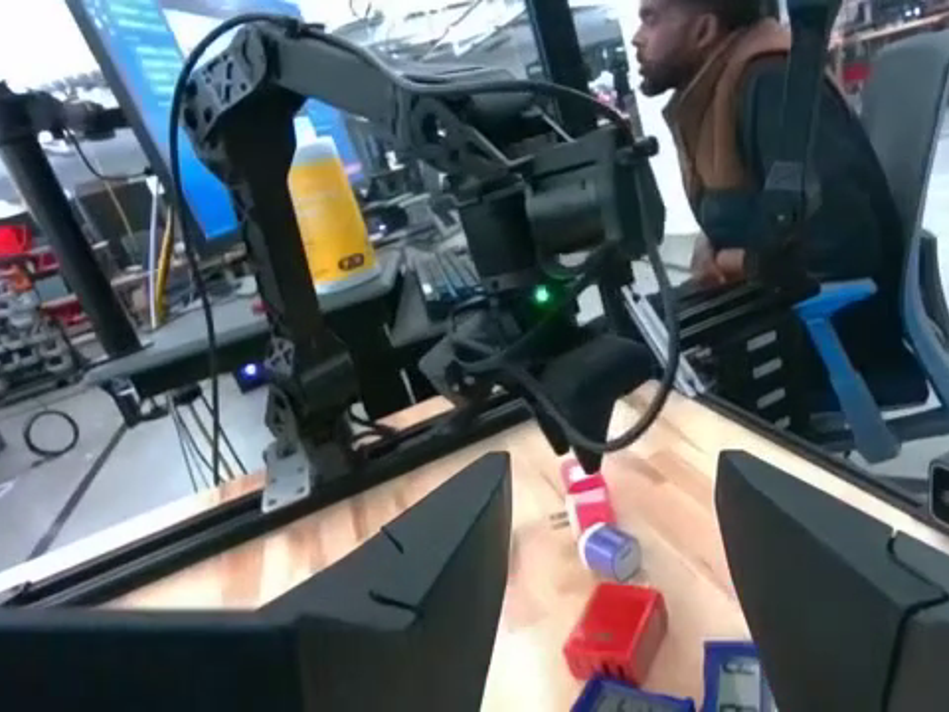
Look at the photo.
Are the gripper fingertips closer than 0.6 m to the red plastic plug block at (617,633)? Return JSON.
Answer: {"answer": true}
